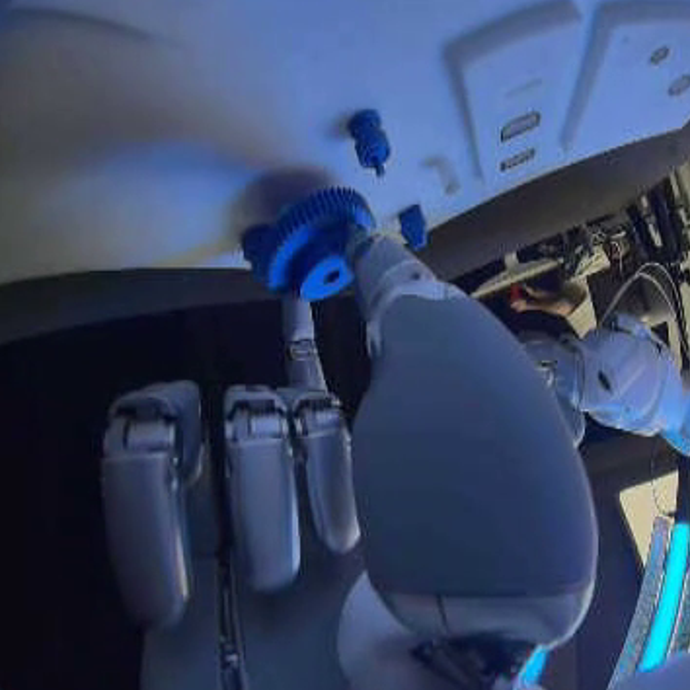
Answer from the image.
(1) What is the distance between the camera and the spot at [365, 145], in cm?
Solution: 9.0
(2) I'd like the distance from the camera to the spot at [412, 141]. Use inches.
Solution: 4.4
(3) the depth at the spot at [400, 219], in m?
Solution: 0.184
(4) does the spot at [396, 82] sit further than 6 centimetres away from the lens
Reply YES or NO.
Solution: YES
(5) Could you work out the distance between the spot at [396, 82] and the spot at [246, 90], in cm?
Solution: 5.2
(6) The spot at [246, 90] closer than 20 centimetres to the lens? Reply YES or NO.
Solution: YES
